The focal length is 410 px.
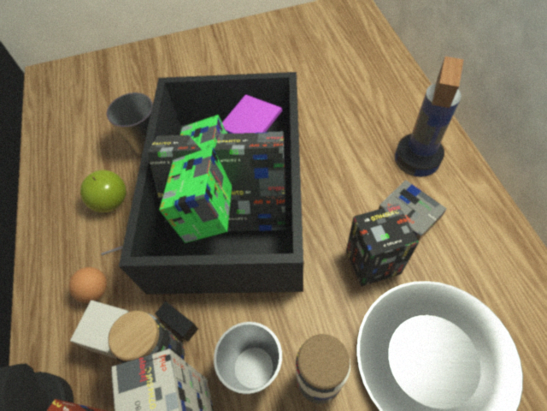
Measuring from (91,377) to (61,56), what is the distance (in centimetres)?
76.8

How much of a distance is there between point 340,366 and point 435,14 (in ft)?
2.297

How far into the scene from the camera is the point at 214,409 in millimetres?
588

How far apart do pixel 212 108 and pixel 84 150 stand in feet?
0.925

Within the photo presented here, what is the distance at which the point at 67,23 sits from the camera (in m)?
0.942

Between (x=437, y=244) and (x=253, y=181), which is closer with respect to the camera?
(x=253, y=181)

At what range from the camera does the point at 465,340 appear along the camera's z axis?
2.011ft

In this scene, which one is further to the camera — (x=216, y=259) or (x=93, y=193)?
(x=93, y=193)

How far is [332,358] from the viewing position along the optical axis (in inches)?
18.70

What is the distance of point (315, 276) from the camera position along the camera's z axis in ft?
2.238

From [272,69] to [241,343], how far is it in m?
0.617

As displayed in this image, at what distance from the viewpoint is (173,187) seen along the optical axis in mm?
575

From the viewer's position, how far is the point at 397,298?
0.638 metres

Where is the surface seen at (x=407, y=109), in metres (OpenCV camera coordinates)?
(0.279, -0.201, 0.859)

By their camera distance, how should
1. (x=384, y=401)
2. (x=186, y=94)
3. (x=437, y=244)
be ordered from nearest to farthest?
1. (x=384, y=401)
2. (x=437, y=244)
3. (x=186, y=94)

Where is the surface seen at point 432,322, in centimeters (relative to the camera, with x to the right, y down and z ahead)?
(24.2, 17.8, 62.9)

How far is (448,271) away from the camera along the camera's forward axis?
0.673 meters

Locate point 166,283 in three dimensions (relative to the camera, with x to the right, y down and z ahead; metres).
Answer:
(-0.167, 0.121, 0.640)

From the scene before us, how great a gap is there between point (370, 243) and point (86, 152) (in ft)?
1.996

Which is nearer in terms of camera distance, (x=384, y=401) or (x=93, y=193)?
(x=384, y=401)

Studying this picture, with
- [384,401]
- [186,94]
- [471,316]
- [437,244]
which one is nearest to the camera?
[384,401]

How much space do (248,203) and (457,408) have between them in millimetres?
421

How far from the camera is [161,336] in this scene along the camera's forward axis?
52.1 centimetres
